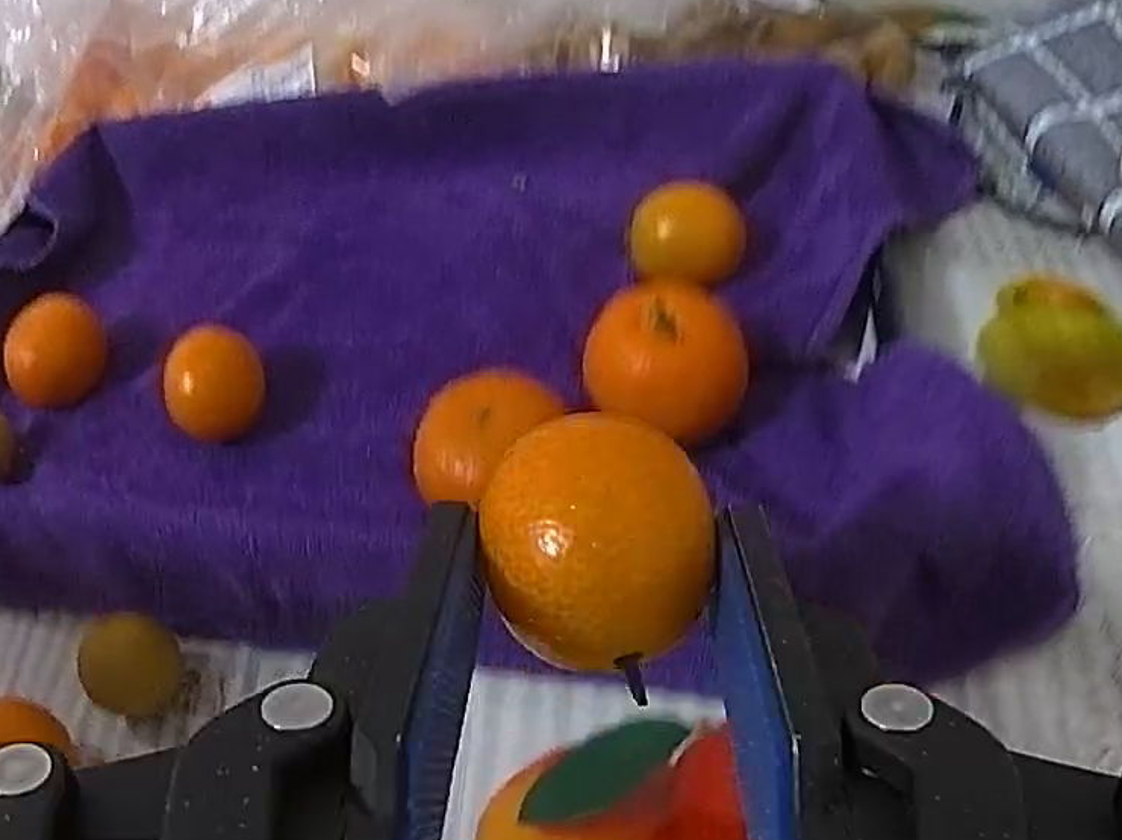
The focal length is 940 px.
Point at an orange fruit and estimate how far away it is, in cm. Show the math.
Position in the image: (480, 415)
Edge pixels: (416, 485), (527, 376)
Size in the image = sqrt((527 - 416)^2 + (485 - 376)^2) = 156 px
Actual size ≈ 3.8 cm
Depth = focal length * actual size / size in the image = 940 * 3.8 / 156 = 22.9 cm
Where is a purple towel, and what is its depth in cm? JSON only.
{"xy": [388, 244], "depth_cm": 32.8}
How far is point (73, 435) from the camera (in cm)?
27.4
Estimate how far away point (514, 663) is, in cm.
20.1
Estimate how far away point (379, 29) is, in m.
0.377
